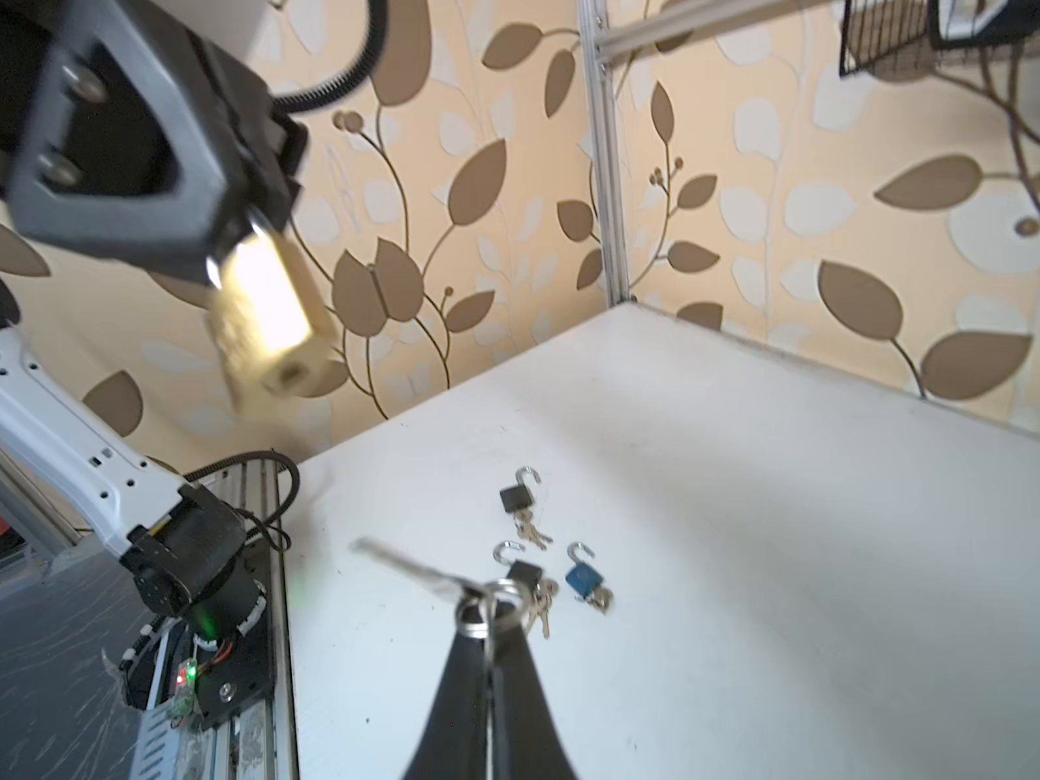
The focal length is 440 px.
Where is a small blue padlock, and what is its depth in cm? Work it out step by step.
Position in the image: (586, 579)
Opposite edges: (570, 544), (600, 611)
Apparent size = √((600 − 570)² + (611 − 544)²) = 73 px
Actual size ≈ 6.6 cm
Distance = focal length × actual size ÷ apparent size = 440 × 6.6 ÷ 73 = 39.8 cm
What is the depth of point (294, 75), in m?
0.588
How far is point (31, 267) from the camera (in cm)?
53.8
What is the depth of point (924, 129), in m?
0.438
